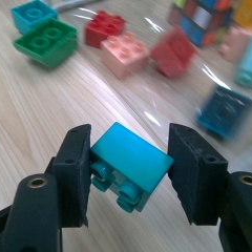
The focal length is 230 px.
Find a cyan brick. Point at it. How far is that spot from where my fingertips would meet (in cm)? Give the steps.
Where the fingertips would meet: pixel (129, 139), depth ≈ 11.2 cm
Cyan brick: pixel (130, 158), depth ≈ 9.1 cm
Forward = object depth − fingertip depth = 9.1 − 11.2 = -2.1 cm
Right of the fingertips ≈ -0.1 cm
Down from the fingertips ≈ 0.6 cm
Total distance = √(forward² + right² + down²) = √((-2.1)² + (-0.1)² + 0.6²) = 2.2 cm
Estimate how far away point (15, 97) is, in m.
0.18
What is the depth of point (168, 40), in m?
0.20
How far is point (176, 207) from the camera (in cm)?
14.8
